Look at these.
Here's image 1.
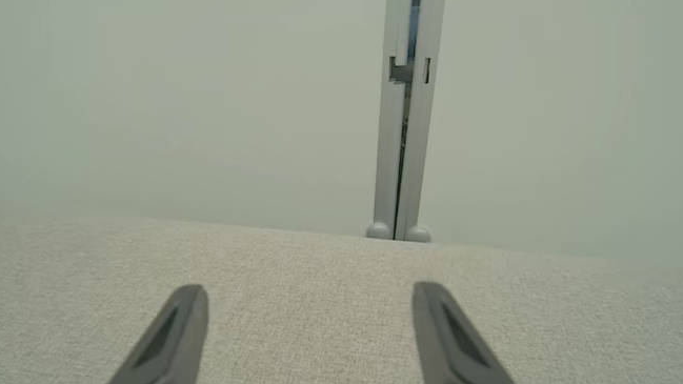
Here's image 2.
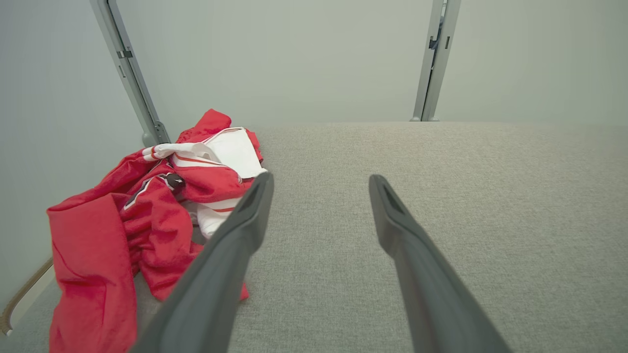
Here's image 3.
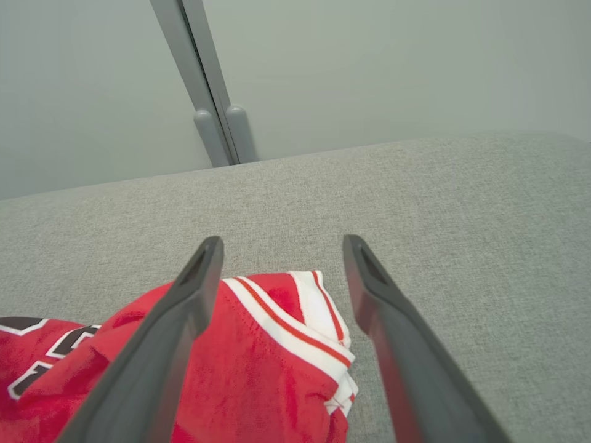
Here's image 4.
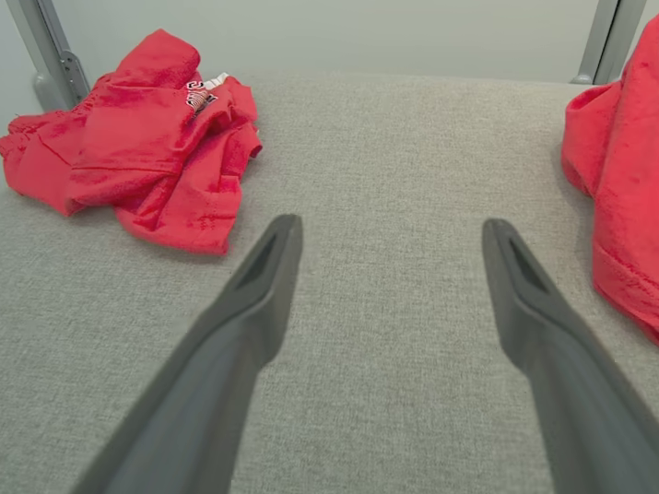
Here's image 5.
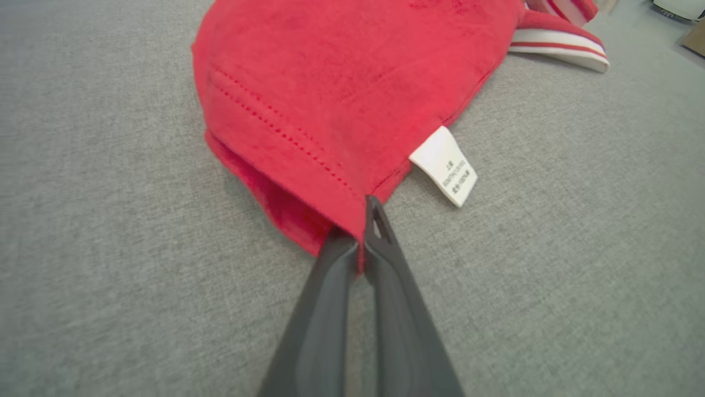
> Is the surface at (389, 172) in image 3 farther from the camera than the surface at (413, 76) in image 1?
no
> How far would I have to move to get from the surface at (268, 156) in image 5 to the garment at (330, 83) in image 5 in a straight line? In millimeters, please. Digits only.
43
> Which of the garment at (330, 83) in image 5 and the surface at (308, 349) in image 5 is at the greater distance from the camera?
garment at (330, 83) in image 5
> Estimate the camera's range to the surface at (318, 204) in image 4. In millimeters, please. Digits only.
295
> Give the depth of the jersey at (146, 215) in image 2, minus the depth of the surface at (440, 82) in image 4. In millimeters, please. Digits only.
-220
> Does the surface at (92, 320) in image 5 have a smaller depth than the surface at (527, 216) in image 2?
yes
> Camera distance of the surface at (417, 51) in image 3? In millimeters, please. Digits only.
531
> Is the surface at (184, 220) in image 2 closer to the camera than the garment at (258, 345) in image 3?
no
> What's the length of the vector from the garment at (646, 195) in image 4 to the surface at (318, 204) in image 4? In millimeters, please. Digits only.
191
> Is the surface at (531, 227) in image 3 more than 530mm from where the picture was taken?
no
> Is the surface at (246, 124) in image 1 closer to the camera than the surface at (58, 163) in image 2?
no
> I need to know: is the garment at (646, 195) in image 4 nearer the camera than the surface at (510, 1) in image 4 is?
yes
